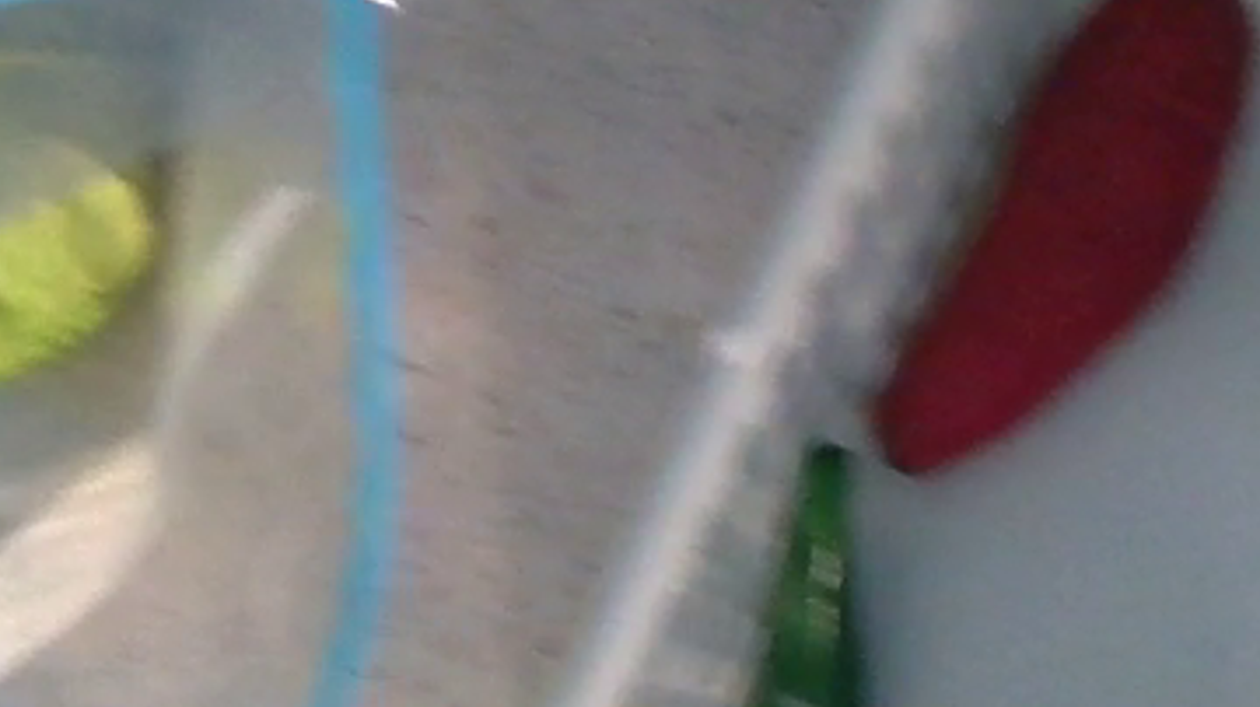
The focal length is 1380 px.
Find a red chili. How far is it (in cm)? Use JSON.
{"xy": [1111, 173], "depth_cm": 24.8}
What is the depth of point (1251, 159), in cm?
27.3
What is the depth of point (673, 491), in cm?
21.3
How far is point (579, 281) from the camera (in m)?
0.318
